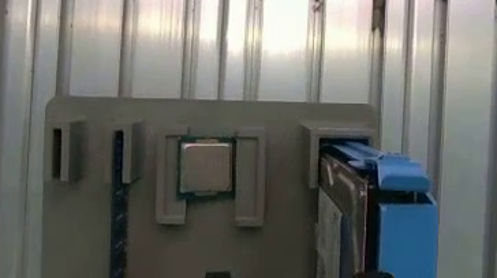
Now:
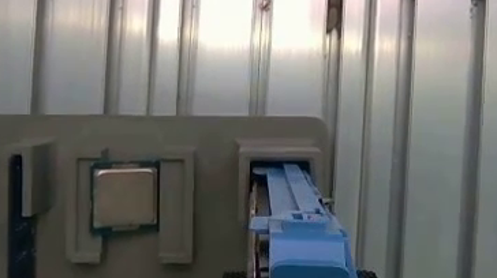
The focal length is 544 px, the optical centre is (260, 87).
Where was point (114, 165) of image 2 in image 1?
[197, 140]
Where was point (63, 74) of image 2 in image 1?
[146, 66]
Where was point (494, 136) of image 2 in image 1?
out of view
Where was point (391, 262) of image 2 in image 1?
hidden
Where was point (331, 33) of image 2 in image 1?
[374, 31]
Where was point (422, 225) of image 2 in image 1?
[454, 195]
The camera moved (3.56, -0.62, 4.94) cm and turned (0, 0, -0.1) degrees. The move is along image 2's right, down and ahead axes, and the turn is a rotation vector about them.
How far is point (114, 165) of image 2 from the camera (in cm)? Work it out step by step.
Match in image 1: (197, 140)
Lens distortion: small
Without the rotation = (197, 140) rotated by (0, 0, 0.1) degrees = (197, 140)
Parallax in x = 197 − 114 = 83 px
Pixels from centre = 197 − 260 = -63 px
Depth = (focal length × move right − pixels from centre × move ahead) ÷ parallax = (544 × 3.56 − (-63) × 4.94) ÷ 83 = (1936.64 − (-311.22)) ÷ 83 = 2247.86 ÷ 83 = 27.1 cm
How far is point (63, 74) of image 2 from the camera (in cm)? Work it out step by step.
Match in image 1: (146, 66)
Lens distortion: small
Without the rotation = (146, 66) rotated by (0, 0, 0.1) degrees = (146, 66)
Parallax in x = 146 − 63 = 83 px
Pixels from centre = 146 − 260 = -114 px
Depth = (focal length × move right − pixels from centre × move ahead) ÷ parallax = (544 × 3.56 − (-114) × 4.94) ÷ 83 = (1936.64 − (-563.16)) ÷ 83 = 2499.8 ÷ 83 = 30.1 cm
